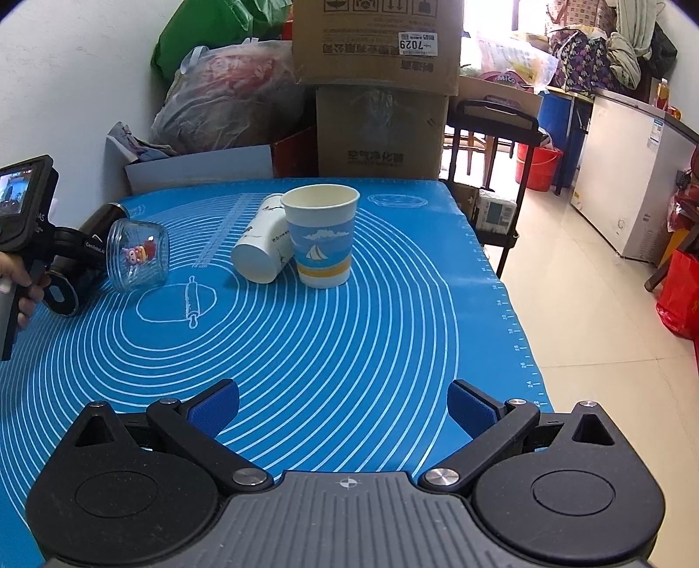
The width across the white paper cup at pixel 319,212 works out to 6 cm.
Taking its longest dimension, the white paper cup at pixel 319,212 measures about 10 cm.
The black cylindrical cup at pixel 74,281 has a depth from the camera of 27 cm.
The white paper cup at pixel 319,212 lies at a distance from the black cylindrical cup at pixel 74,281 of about 29 cm.
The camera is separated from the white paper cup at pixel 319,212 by 26 cm.
